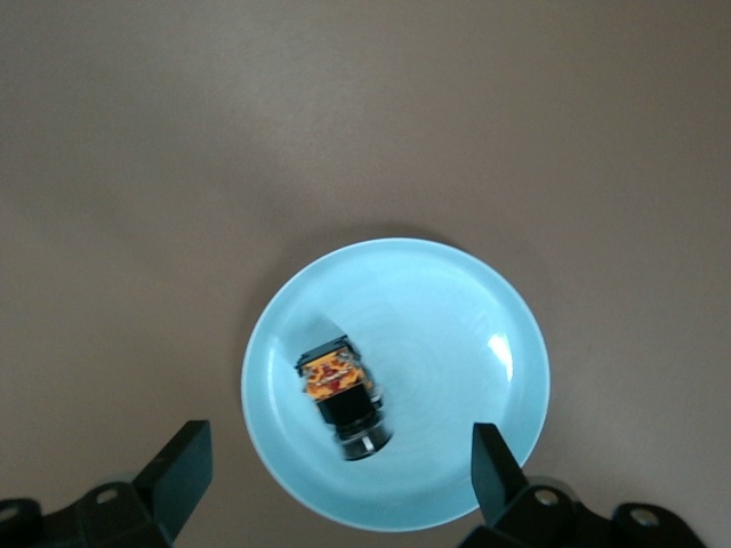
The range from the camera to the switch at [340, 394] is 0.253 m.
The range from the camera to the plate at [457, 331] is 0.278 m.
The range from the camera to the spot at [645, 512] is 0.096 m.
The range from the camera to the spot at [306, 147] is 0.264 m.
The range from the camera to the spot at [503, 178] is 0.269 m.
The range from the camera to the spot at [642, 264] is 0.279 m.
